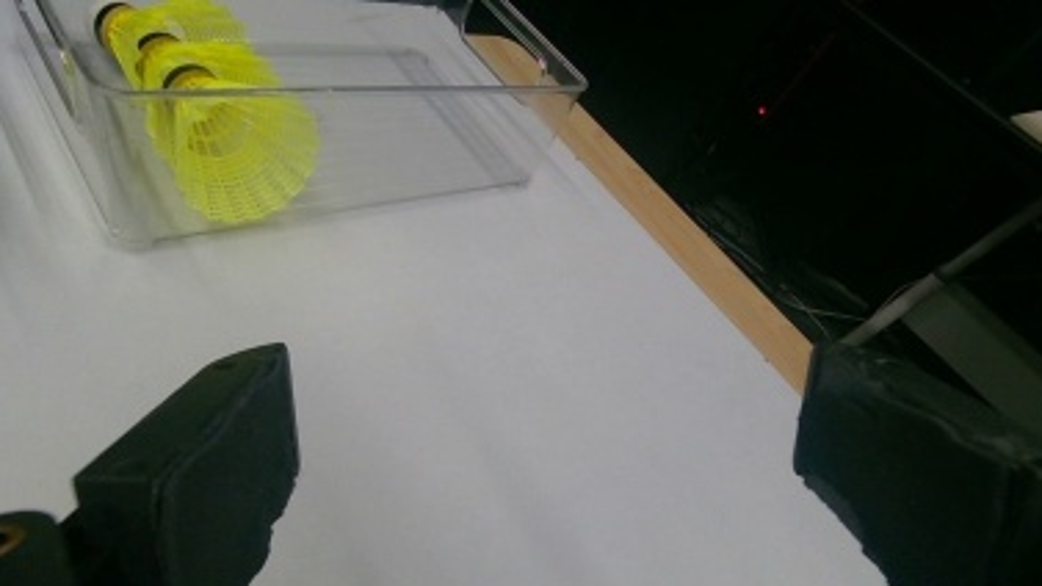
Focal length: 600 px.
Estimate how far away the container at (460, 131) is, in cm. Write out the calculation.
Physical size ≈ 26.1 cm
Edges: (59, 124), (562, 124)
Apparent size = 562 - 59 = 503 px
Depth = focal length × physical size / apparent size = 600 × 26.1 / 503 = 31.1 cm
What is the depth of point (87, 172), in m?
0.266
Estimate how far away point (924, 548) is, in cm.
7.1
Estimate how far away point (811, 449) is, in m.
0.091
